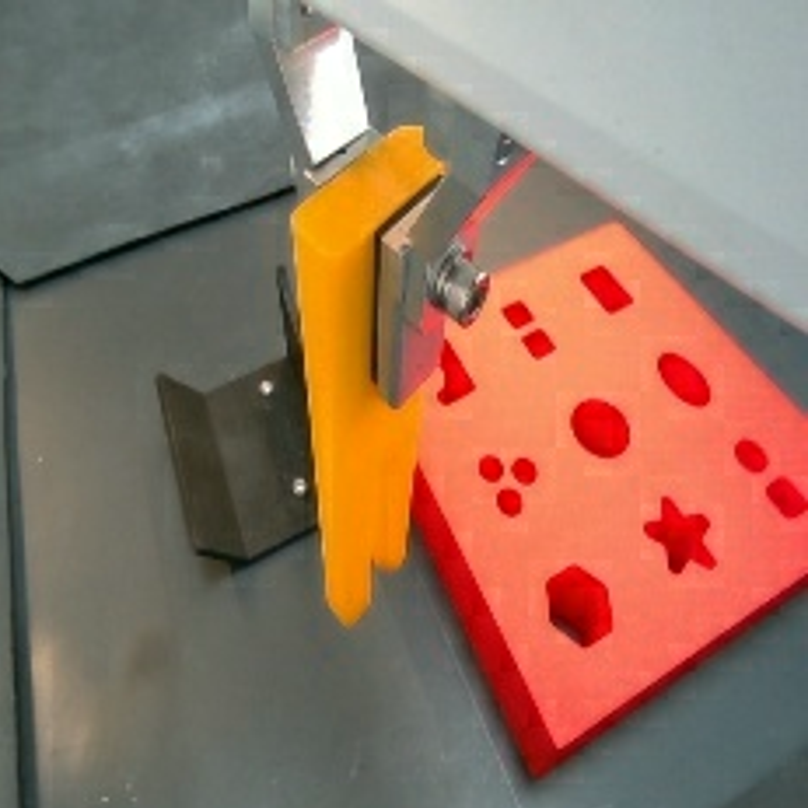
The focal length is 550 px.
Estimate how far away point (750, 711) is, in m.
0.307
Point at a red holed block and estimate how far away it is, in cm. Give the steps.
Pixel: (610, 491)
Opposite edges: (444, 579), (747, 359)
Size in pixels = sqrt((747 - 444)^2 + (579 - 359)^2) = 374 px
Real size: about 23.2 cm
Depth = focal length * real size / size in pixels = 550 * 23.2 / 374 = 34.1 cm
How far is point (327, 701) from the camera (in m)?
0.321
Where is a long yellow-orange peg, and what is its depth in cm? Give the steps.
Pixel: (365, 449)
Opposite edges: (329, 605), (371, 148)
Size in pixels = sqrt((371 - 329)^2 + (605 - 148)^2) = 459 px
Real size: about 14.6 cm
Depth = focal length * real size / size in pixels = 550 * 14.6 / 459 = 17.5 cm
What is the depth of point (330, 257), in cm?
11.8
